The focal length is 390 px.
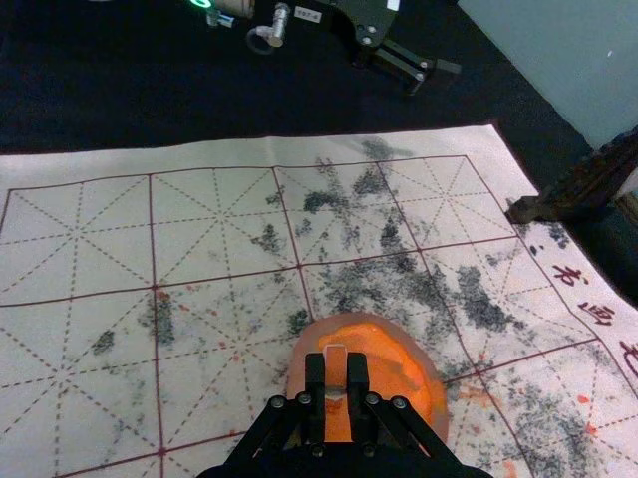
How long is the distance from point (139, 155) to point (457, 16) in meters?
0.507

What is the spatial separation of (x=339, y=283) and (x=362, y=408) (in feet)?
0.482

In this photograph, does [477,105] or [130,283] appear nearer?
[130,283]

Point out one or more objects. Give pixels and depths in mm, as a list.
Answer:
- small block (336, 367): 152 mm

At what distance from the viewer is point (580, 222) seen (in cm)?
35.6

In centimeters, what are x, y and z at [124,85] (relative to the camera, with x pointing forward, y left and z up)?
(36.7, 18.1, 14.5)

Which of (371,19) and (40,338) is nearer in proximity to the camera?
(40,338)

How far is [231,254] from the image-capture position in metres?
0.281

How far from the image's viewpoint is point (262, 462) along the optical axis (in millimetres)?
101

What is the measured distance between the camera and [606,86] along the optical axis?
412 millimetres

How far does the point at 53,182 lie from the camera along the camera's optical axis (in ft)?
0.960

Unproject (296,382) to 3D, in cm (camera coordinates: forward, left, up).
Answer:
(22.3, 1.1, -8.2)

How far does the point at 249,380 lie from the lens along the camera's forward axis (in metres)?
0.233

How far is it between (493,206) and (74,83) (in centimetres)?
40.0

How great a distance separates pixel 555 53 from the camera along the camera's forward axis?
0.462m

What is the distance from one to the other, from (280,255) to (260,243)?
0.058 ft

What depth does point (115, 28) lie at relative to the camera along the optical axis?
41.6 cm

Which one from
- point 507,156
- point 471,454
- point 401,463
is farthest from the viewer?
point 507,156
